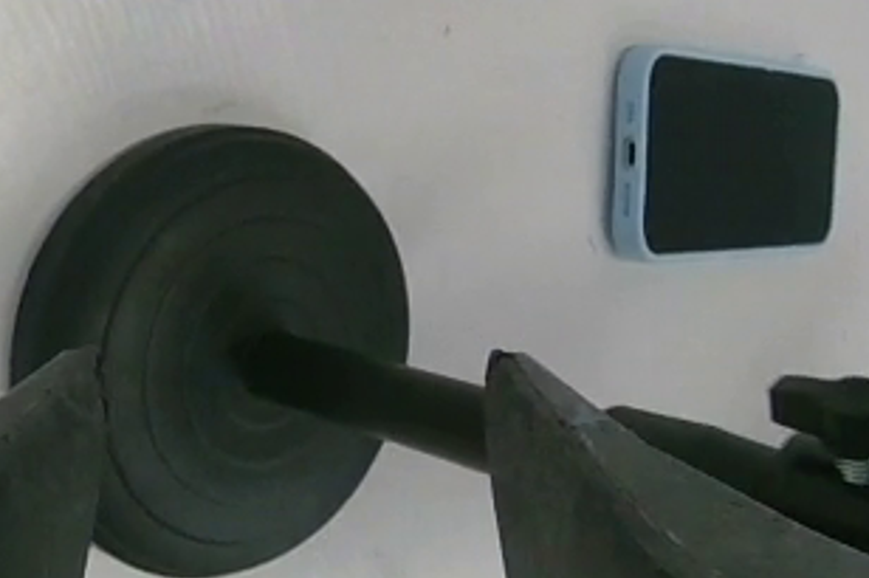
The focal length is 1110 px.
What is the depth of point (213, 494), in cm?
26.3
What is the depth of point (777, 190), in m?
0.434
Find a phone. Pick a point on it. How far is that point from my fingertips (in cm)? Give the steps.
Where the fingertips would meet: pixel (293, 373), depth ≈ 14.9 cm
Phone: pixel (723, 136), depth ≈ 40.5 cm
Forward = object depth − fingertip depth = 40.5 − 14.9 = 25.6 cm
Right of the fingertips ≈ 15.5 cm
Down from the fingertips ≈ -5.7 cm
Distance = √(forward² + right² + down²) = √(25.6² + 15.5² + (-5.7)²) = 30.5 cm
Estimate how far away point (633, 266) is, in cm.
39.4
